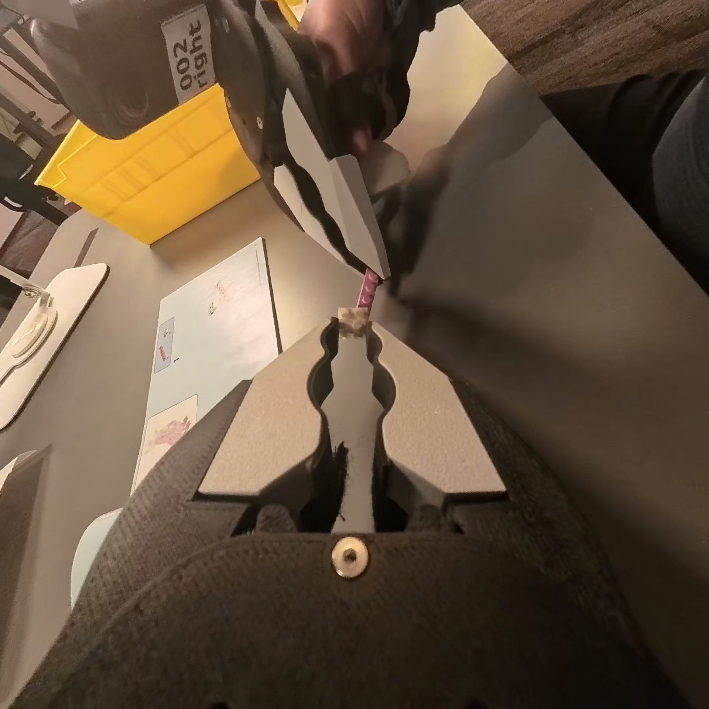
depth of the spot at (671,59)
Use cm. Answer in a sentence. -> From the look of it, the spot at (671,59) is 94.7 cm from the camera.
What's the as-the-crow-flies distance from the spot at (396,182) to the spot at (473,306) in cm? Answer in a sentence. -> Measured in 3D, the distance from the spot at (396,182) to the spot at (473,306) is 8.3 cm.
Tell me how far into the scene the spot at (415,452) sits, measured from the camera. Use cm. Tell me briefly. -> The depth of the spot at (415,452) is 7.3 cm.
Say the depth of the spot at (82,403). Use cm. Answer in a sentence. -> Seen from the camera, the spot at (82,403) lies at a depth of 28.1 cm.
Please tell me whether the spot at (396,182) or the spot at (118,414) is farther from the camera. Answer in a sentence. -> Of the spot at (396,182) and the spot at (118,414), the one with the larger depth is the spot at (118,414).
